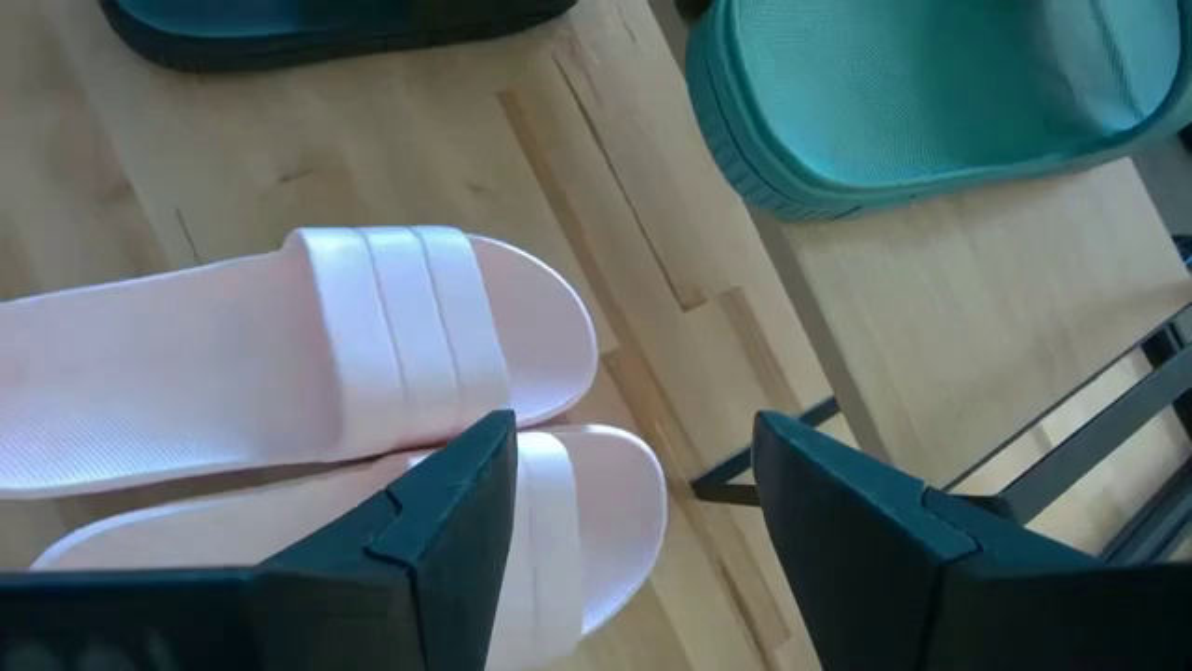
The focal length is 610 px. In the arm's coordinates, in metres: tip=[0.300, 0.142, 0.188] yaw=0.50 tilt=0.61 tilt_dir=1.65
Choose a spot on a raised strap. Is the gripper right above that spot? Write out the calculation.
Raised strap: pixel (438, 327)
Going straight down, the gripper lands at: (501, 447)
Gap right in the picture ≈ -0.035 m
Gap up in the picture ≈ 0.048 m
Picture right, in the arm's axes = (cos(yaw), sin(yaw)) = (cos(0.50), sin(0.50)) = (0.878, 0.479)
Picture up, in the arm's axes = (-sin(yaw), cos(yaw)) = (-0.479, 0.878)
Move = gap right * picture right + gap up * picture up = -0.035 * (0.878, 0.479) + 0.048 * (-0.479, 0.878) = (-0.054, 0.025) m
New position = tip + move = (0.300, 0.142) + (-0.054, 0.025) = (0.246, 0.167) m
Length of the move = sqrt((-0.054)^2 + 0.025^2) = 0.060 m
Lined up (within 0.02 m)? 0.060 >= 0.02, so no
